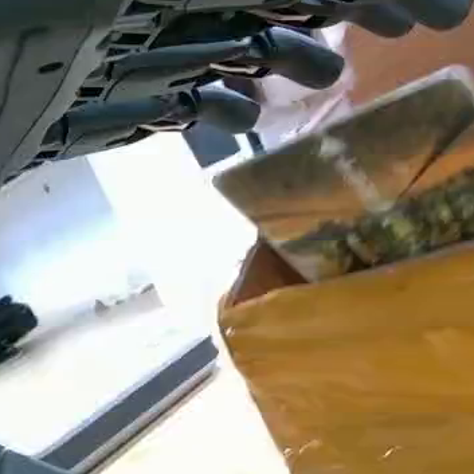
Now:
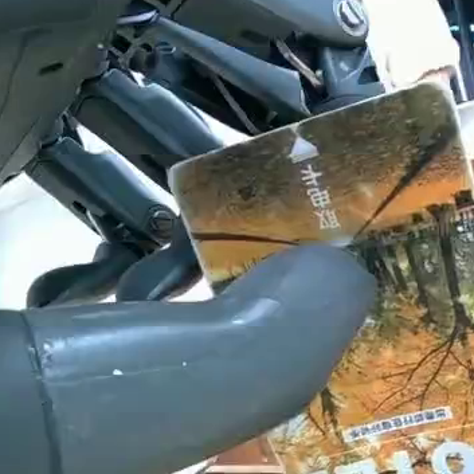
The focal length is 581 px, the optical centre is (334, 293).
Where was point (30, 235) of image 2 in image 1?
[13, 221]
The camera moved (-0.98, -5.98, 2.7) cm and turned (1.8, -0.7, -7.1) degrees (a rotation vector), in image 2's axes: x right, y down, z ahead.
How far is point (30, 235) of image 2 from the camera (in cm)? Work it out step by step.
In image 1: (13, 221)
Lens distortion: small
With the camera's turn undone = (13, 221) rotated by (-1.8, 0.7, 7.1) degrees = (34, 202)
Shift in y = 202 - 235 = -33 px
Pixels from centre = 202 - 293 = -91 px
Depth = (focal length * move down - pixels from centre * move ahead) / shift = (581 * (-5.98) - (-91) * 2.7) / (-33) = (-3474.38 - (-245.7)) / (-33) = -3228.68 / (-33) = 97.8 cm
